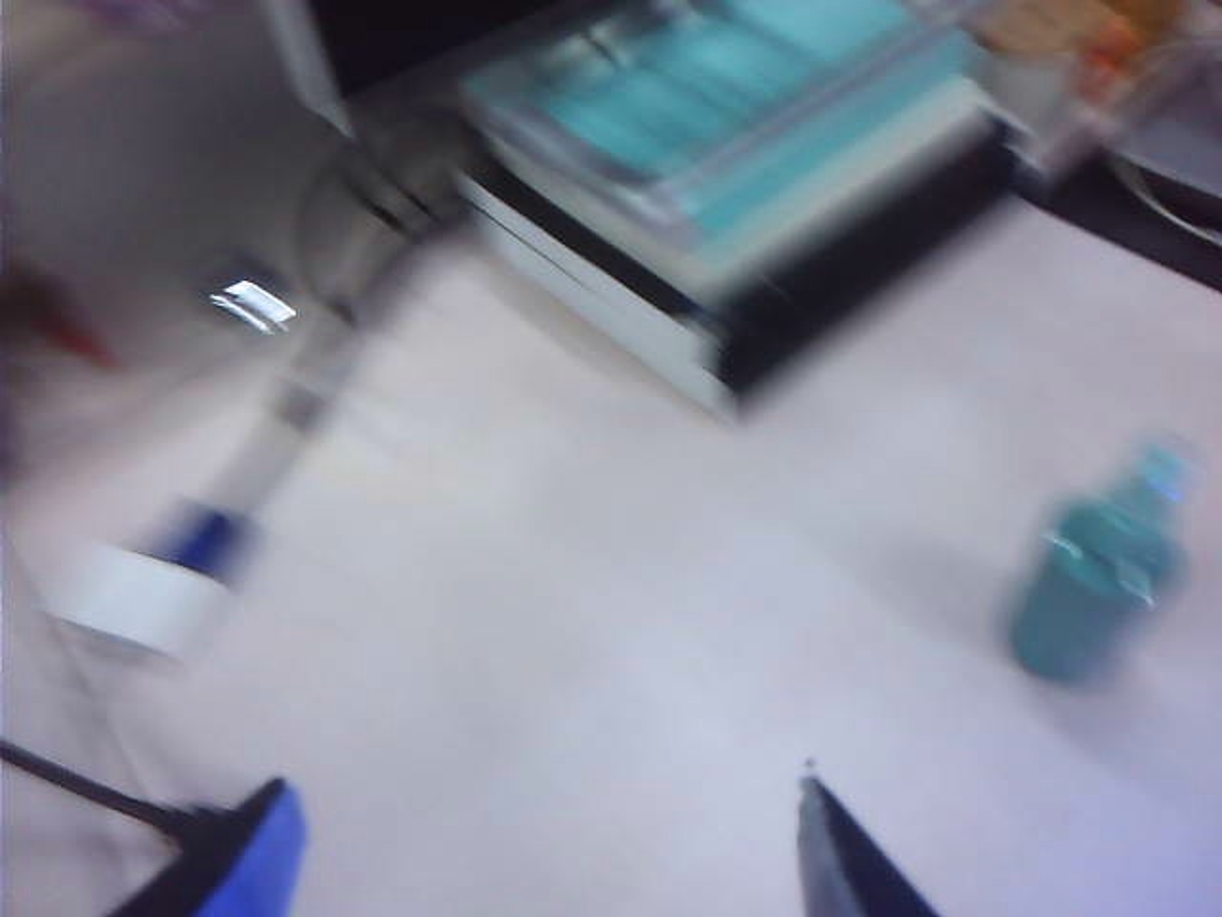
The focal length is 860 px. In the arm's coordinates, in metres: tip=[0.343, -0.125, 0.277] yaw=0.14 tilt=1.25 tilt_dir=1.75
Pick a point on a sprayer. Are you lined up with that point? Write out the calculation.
Sprayer: pixel (1093, 585)
Spot straight below the gripper: below the picture
Offset right in the picture ≈ 0.159 m
Offset up in the picture ≈ 0.147 m
Picture right, in the arm's axes = (cos(yaw), sin(yaw)) = (cos(0.14), sin(0.14)) = (0.990, 0.140)
Picture up, in the arm's axes = (-sin(yaw), cos(yaw)) = (-0.140, 0.990)
Move = offset right × picture right + offset up × picture up = 0.159 × (0.990, 0.140) + 0.147 × (-0.140, 0.990) = (0.137, 0.168) m
Goal = tip + move = (0.343, -0.125) + (0.137, 0.168) = (0.480, 0.043) m
Length of the move = √(0.137² + 0.168²) = 0.217 m
Lined up (within 0.02 m)? 0.217 ≥ 0.02, so no
